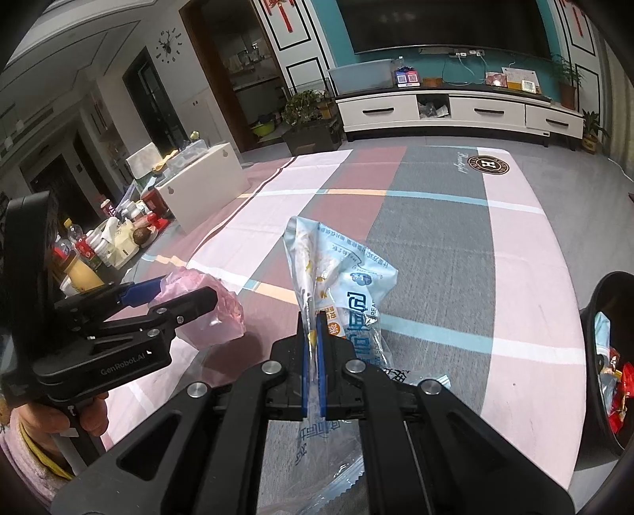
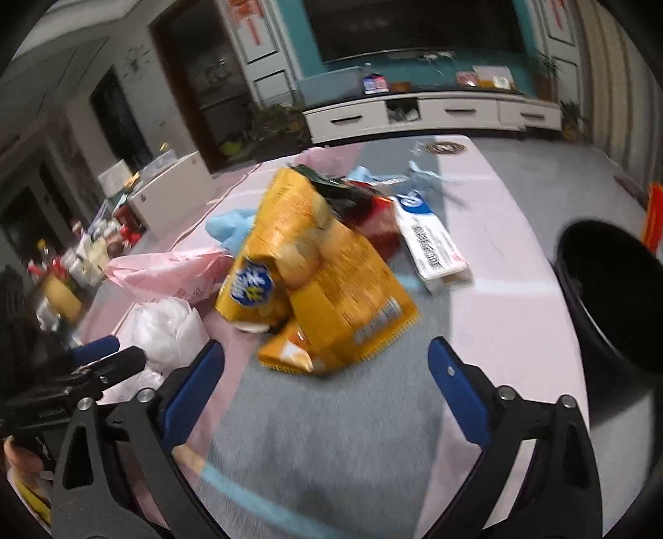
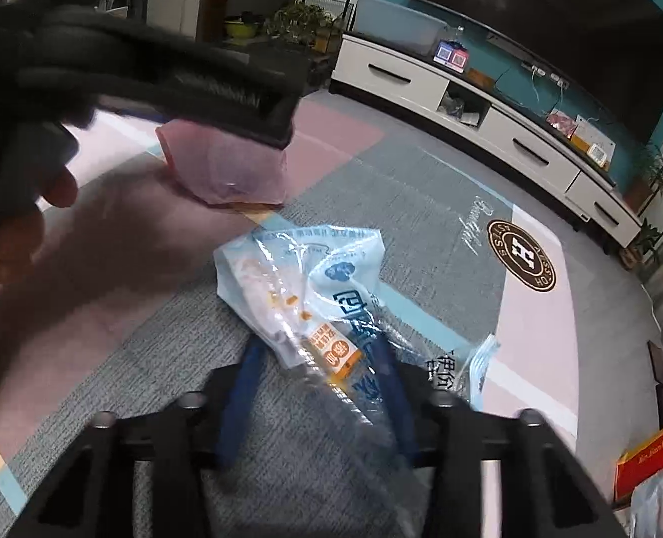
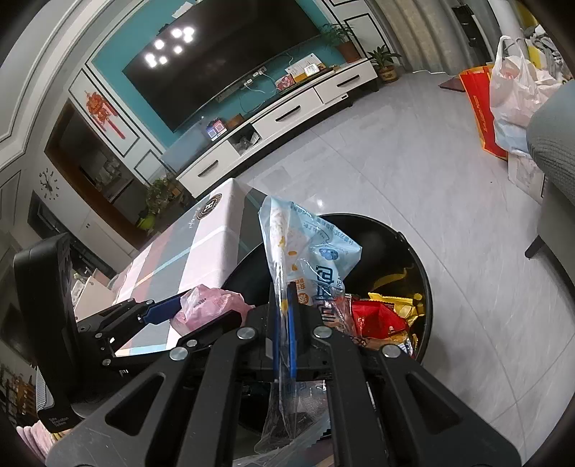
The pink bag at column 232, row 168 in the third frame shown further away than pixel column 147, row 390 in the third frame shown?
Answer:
Yes.
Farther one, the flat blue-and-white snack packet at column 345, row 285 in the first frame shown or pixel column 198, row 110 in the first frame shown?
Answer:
Pixel column 198, row 110 in the first frame shown.
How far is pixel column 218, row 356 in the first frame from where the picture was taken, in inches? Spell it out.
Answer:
Nine inches.
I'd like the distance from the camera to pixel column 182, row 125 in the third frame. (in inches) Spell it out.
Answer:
Six inches.
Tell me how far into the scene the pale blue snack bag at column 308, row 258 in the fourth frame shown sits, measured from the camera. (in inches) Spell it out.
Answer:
Five inches.
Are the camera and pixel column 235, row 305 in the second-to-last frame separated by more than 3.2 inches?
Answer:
Yes.
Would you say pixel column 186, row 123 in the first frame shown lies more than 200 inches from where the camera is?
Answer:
No.
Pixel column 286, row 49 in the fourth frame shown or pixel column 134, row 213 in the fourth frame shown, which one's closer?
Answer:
Pixel column 286, row 49 in the fourth frame shown.
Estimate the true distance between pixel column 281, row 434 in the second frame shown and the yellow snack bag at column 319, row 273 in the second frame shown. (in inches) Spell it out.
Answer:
Four inches.
